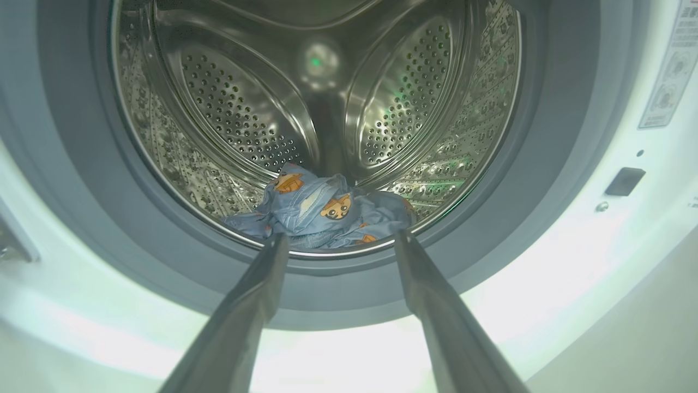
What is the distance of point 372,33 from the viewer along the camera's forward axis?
408mm

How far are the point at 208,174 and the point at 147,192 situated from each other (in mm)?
275

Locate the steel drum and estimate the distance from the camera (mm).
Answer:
(245, 109), 471 mm

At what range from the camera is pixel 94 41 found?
0.14m

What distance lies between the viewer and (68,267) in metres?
0.16

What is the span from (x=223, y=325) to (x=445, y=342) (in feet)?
0.18

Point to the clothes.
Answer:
(321, 209)

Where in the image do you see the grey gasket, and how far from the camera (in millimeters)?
(491, 230), 219 millimeters

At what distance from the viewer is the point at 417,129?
52.7 cm

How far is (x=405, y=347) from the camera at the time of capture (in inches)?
11.04

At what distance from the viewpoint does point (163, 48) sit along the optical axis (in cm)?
39.3

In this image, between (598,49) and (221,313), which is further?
(598,49)

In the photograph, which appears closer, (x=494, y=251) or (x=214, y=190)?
(x=494, y=251)

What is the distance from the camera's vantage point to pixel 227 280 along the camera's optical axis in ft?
0.70

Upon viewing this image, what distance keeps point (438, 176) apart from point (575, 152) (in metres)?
0.31

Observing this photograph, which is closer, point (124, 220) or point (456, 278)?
point (124, 220)

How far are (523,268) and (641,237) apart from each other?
0.09 meters

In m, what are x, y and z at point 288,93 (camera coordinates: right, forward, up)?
(-0.104, 0.451, 0.200)

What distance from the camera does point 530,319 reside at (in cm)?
24.9

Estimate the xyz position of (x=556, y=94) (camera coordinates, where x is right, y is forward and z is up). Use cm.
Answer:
(13.5, 16.7, 7.5)
